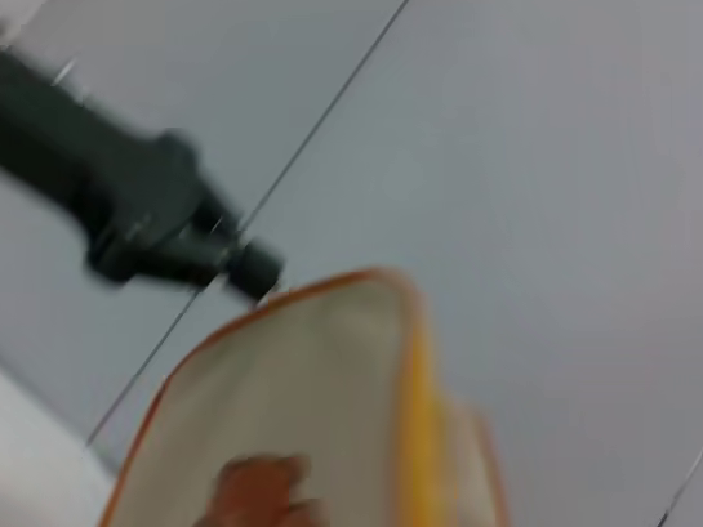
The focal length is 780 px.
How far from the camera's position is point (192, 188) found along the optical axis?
0.306m

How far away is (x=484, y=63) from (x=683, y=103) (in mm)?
169

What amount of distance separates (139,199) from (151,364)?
1.425 ft

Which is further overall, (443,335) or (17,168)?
(443,335)

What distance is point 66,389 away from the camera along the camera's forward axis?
0.708m

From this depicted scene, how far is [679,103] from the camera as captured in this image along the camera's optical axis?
2.129 feet

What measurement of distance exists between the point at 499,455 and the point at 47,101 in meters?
0.434

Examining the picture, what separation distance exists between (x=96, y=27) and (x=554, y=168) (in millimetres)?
506

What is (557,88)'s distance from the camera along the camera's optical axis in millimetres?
680

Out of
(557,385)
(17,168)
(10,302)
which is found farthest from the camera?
(10,302)

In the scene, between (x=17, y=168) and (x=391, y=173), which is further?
(x=391, y=173)

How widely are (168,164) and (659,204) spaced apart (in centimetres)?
45.0

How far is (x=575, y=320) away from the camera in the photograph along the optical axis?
0.614 meters

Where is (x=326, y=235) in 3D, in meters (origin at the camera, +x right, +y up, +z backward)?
(-0.022, 0.025, -0.692)

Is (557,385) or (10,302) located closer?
(557,385)

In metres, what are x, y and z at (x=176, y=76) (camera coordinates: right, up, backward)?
(-0.177, 0.188, -0.790)

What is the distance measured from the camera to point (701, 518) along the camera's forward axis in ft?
1.812

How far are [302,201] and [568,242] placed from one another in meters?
0.234

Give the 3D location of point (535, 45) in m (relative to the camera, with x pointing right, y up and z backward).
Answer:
(0.162, 0.192, -0.698)

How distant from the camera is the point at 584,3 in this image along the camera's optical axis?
2.293 ft

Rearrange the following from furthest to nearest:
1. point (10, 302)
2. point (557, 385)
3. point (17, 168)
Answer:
point (10, 302) > point (557, 385) > point (17, 168)

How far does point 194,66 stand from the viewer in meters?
0.788

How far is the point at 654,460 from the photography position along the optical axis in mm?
570
